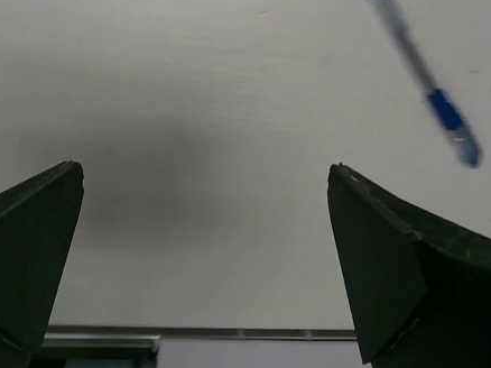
gripper advance to level with the blue pen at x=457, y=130 = 10.3 centimeters.
L/R of the blue pen w.r.t. gripper = Right.
